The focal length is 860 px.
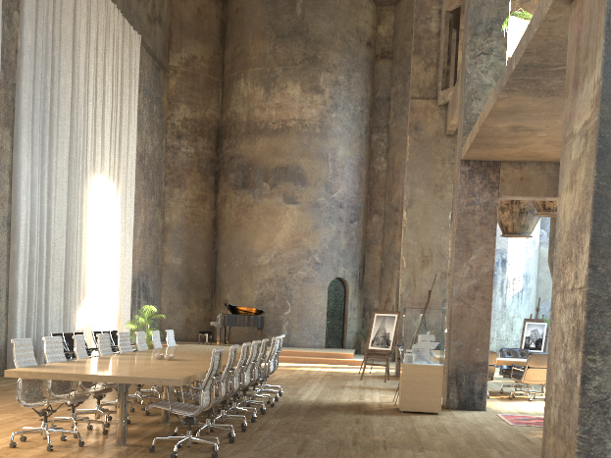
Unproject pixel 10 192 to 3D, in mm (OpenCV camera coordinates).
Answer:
(-5446, -657, 16123)

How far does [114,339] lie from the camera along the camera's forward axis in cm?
1938

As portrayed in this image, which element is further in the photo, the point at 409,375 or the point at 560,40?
the point at 409,375

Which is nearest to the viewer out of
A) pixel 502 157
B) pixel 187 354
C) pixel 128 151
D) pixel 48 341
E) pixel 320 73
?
pixel 48 341

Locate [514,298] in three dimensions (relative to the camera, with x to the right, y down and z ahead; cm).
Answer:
(653, 218, 2708)

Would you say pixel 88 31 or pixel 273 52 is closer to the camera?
pixel 88 31

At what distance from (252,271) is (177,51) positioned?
7.34 m

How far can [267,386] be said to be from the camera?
14223 mm

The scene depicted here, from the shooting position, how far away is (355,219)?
92.8ft

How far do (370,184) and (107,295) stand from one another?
11.0m

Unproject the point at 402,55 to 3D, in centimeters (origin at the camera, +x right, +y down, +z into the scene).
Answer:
(308, -543, 2881)

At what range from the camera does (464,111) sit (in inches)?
539

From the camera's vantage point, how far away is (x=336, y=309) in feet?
91.2

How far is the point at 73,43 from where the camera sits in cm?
1913

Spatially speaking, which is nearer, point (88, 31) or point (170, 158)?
point (88, 31)

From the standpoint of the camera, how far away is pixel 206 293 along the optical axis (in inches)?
1131

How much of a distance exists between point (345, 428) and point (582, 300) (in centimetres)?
512

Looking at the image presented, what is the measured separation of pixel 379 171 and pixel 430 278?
936cm

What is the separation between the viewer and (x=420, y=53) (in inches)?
828

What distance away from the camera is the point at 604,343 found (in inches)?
225

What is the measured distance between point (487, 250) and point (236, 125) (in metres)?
16.2

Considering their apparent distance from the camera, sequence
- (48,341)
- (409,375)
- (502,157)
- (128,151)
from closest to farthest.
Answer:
(48,341) → (409,375) → (502,157) → (128,151)

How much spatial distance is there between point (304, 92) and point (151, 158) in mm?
5198
